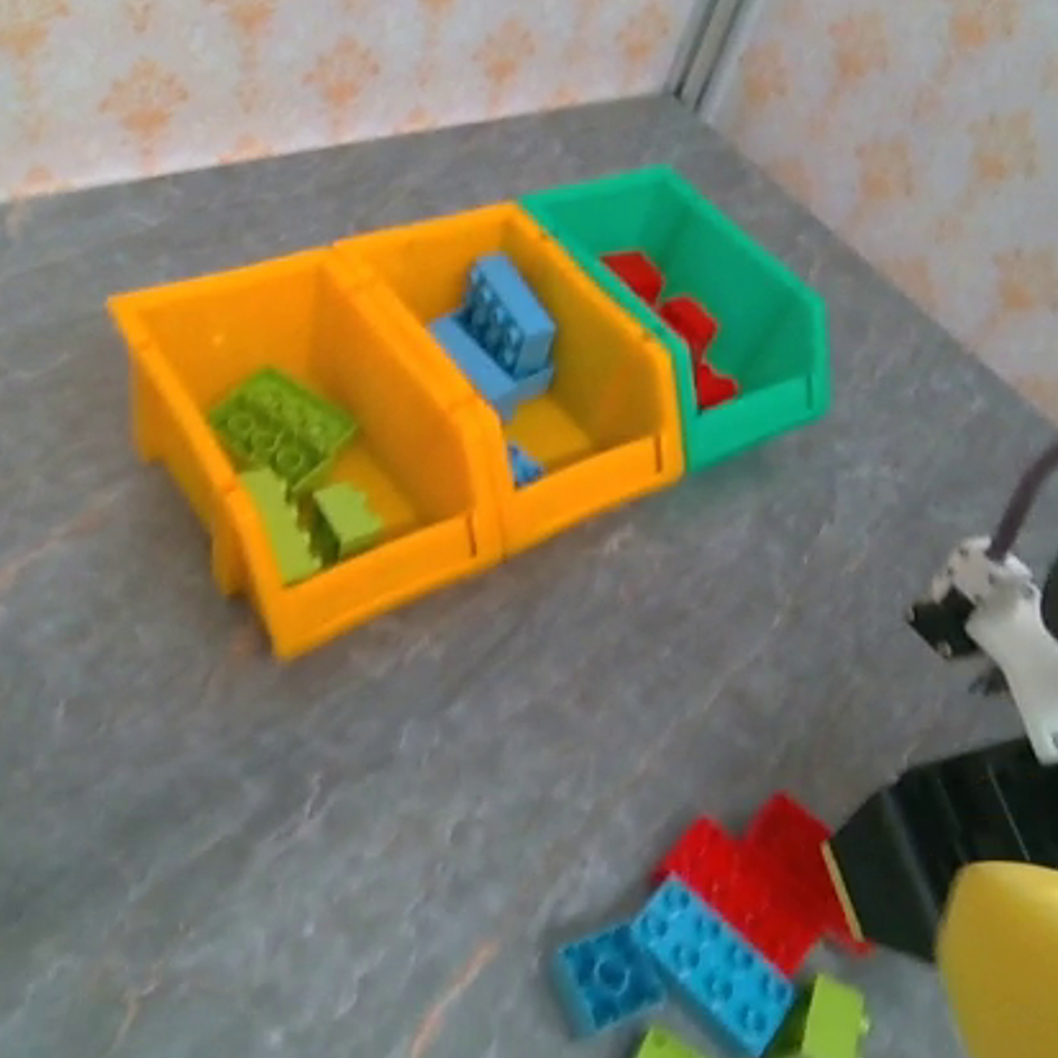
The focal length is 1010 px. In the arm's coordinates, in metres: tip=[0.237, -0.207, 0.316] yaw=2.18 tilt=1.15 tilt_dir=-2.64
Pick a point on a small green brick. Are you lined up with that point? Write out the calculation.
Small green brick: pixel (818, 1046)
Where the gripper would land, going straight down: below the image
Error right in the image ≈ 0.198 m
Error up in the image ≈ 0.055 m
Image right, in the arm's axes = (cos(yaw), sin(yaw)) = (cos(2.18), sin(2.18)) = (-0.572, 0.820)
Image up, in the arm's axes = (-sin(yaw), cos(yaw)) = (-0.820, -0.572)
Move = error right * image right + error up * image up = 0.198 * (-0.572, 0.820) + 0.055 * (-0.820, -0.572) = (-0.158, 0.131) m
New position = tip + move = (0.237, -0.207) + (-0.158, 0.131) = (0.079, -0.076) m
Distance to move = sqrt((-0.158)^2 + 0.131^2) = 0.205 m
Lined up (within 0.02 m)? 0.205 >= 0.02, so no
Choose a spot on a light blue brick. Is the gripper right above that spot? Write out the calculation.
Light blue brick: pixel (731, 987)
Where the gripper would land, going straight down: below the image
Error right in the image ≈ 0.172 m
Error up in the image ≈ 0.077 m
Image right, in the arm's axes = (cos(yaw), sin(yaw)) = (cos(2.18), sin(2.18)) = (-0.572, 0.820)
Image up, in the arm's axes = (-sin(yaw), cos(yaw)) = (-0.820, -0.572)
Move = error right * image right + error up * image up = 0.172 * (-0.572, 0.820) + 0.077 * (-0.820, -0.572) = (-0.162, 0.097) m
New position = tip + move = (0.237, -0.207) + (-0.162, 0.097) = (0.075, -0.110) m
Distance to move = sqrt((-0.162)^2 + 0.097^2) = 0.189 m
Lined up (within 0.02 m)? 0.189 >= 0.02, so no
